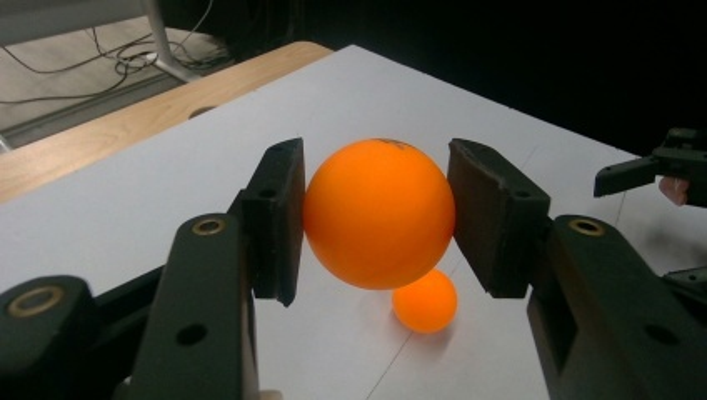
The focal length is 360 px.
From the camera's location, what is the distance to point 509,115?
0.44 m

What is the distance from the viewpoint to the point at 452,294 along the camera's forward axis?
216mm

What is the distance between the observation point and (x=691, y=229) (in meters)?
0.33

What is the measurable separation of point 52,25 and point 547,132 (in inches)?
68.67

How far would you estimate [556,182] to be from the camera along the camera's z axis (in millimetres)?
359

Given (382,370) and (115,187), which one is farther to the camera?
(115,187)

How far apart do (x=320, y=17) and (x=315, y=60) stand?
3.461ft

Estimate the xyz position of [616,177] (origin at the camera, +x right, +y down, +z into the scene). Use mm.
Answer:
(192, -17, 263)

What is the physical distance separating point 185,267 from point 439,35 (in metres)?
1.29

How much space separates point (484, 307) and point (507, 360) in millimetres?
37

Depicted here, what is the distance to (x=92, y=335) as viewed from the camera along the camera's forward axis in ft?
0.20

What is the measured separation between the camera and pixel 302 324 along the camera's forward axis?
0.23 metres

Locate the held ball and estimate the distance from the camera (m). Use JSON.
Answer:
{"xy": [379, 214], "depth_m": 0.086}

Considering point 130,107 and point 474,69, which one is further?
point 474,69

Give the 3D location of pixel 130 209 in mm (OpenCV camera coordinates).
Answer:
(-173, 7, 279)

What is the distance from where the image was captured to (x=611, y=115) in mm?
918

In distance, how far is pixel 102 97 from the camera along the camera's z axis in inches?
63.04

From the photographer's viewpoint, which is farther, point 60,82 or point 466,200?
point 60,82
